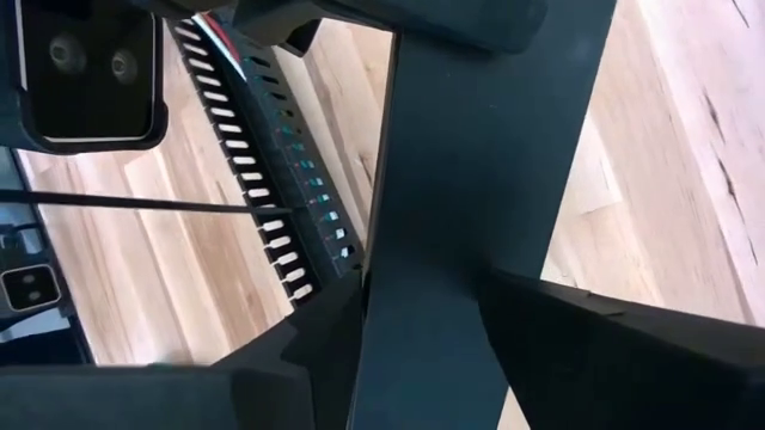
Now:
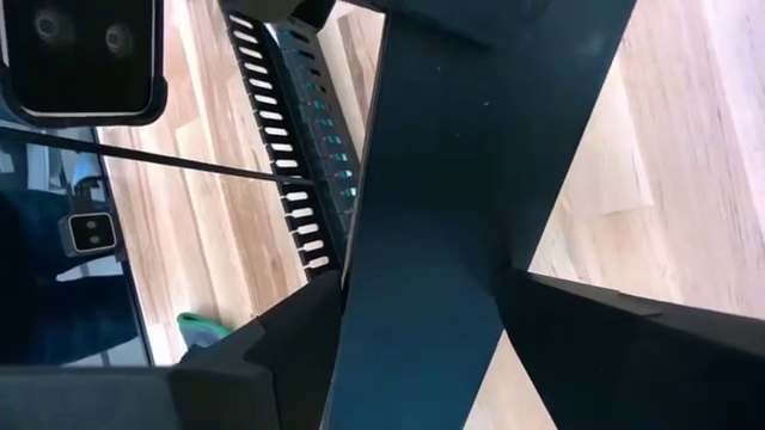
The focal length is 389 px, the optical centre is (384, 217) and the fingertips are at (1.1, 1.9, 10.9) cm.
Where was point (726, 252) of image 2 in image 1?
[689, 238]
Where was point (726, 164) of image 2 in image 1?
[680, 159]
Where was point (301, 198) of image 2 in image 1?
[277, 227]
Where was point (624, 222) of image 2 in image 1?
[598, 220]
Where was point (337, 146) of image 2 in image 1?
[311, 171]
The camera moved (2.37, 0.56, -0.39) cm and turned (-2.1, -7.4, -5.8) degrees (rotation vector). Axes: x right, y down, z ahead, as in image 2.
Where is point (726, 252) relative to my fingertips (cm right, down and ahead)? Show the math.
Match in image 1: (689, 238)
Lens distortion: small
With the camera's turn undone = (689, 238) rotated by (2.1, 7.4, 5.8) degrees = (775, 262)
Disparity in x = 775 - 726 = 49 px
Pixels from centre = 775 - 384 = 391 px
Depth = (focal length · move right - pixels from centre · move ahead) / disparity = (389 · 2.37 - 391 · (-0.39)) / 49 = (921.93 - (-152.49)) / 49 = 1074.42 / 49 = 21.9 cm
Right of the camera ≈ 19.6 cm
Down from the camera ≈ 2.0 cm
From the fingertips = (right, down, depth) - fingertips = (19.6, 2.0, 21.9) - (1.1, 1.9, 10.9) = (18.5, 0.1, 11.0) cm
If I closed now, would that point be between the fingertips? no
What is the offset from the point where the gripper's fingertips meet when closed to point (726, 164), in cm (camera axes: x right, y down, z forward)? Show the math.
Match in image 1: (680, 159)
Lens distortion: small
With the camera's turn undone = (680, 159) rotated by (2.1, 7.4, 5.8) degrees = (776, 173)
Disparity in x = 776 - 726 = 50 px
Pixels from centre = 776 - 384 = 392 px
Depth = (focal length · move right - pixels from centre · move ahead) / disparity = (389 · 2.37 - 392 · (-0.39)) / 50 = (921.93 - (-152.88)) / 50 = 1074.81 / 50 = 21.5 cm
Right of the camera ≈ 19.2 cm
Down from the camera ≈ -3.0 cm
From the fingertips = (right, down, depth) - fingertips = (19.2, -3.0, 21.5) - (1.1, 1.9, 10.9) = (18.1, -4.9, 10.6) cm
If I closed now, would that point be between the fingertips? no
